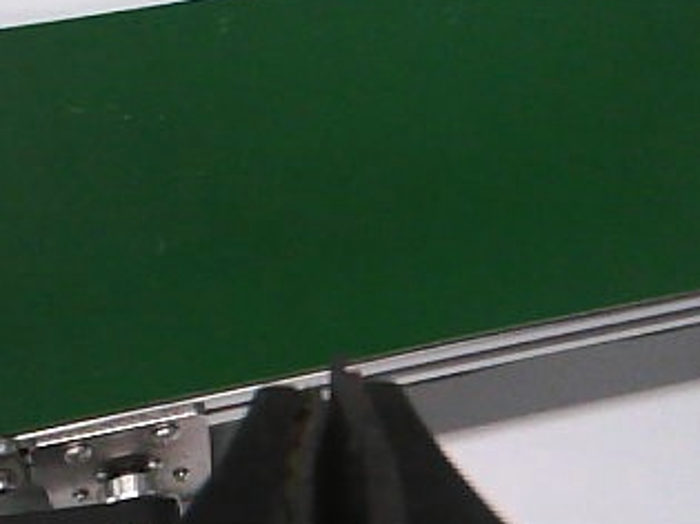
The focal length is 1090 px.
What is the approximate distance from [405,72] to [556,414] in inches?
5.13

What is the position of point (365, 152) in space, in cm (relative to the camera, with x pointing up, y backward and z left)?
(3.6, -35.2, -0.5)

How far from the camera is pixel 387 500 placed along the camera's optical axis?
0.296 ft

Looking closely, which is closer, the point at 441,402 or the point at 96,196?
the point at 96,196

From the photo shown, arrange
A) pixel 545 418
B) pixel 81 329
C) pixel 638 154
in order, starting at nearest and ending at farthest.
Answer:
pixel 81 329 → pixel 638 154 → pixel 545 418

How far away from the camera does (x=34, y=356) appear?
1.016 feet

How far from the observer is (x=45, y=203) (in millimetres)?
336

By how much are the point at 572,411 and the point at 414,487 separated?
30.5cm

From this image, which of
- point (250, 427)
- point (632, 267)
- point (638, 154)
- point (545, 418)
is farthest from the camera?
point (545, 418)

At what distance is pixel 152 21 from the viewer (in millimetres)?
375

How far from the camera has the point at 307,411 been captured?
0.112 meters

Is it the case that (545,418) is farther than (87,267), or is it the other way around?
(545,418)

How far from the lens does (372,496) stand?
9.3 cm

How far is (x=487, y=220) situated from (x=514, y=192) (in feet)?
0.047

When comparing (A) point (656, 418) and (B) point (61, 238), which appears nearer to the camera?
(B) point (61, 238)

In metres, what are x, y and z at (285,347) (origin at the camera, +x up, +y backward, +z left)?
(-0.025, -0.315, 0.019)

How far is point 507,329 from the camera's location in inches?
12.71

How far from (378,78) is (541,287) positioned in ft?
0.303

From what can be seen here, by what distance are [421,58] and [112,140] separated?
0.109m

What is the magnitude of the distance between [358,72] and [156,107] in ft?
0.228

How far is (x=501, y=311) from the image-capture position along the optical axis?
1.065 feet

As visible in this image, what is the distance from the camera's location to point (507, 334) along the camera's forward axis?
323 mm

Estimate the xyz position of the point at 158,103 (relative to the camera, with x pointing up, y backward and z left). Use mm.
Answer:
(53, -357, 63)
